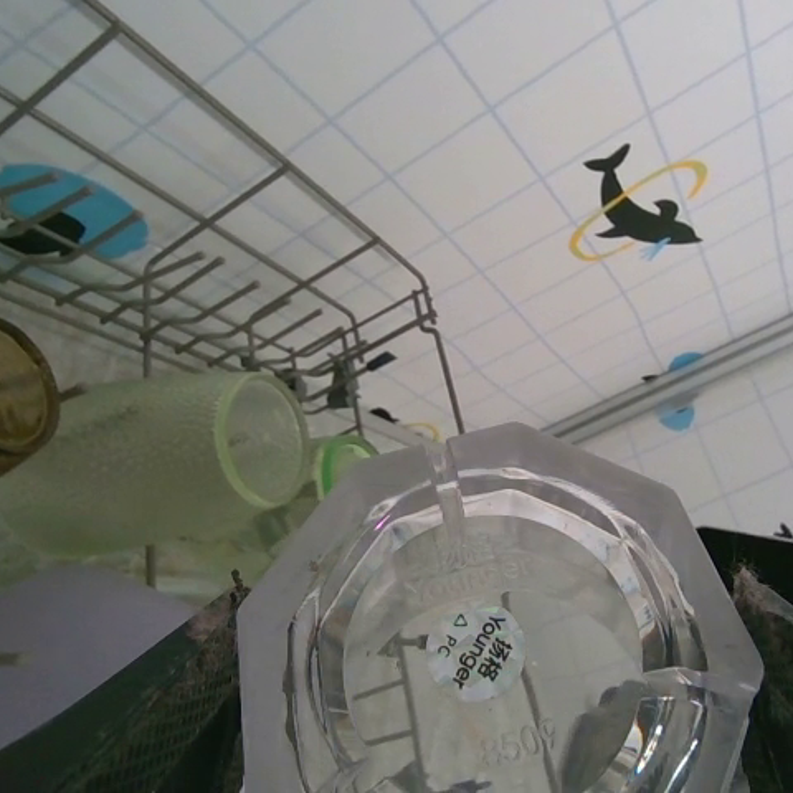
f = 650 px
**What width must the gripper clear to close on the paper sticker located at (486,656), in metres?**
0.014

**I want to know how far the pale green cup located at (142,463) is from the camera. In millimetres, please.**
247

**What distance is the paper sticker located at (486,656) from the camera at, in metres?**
0.090

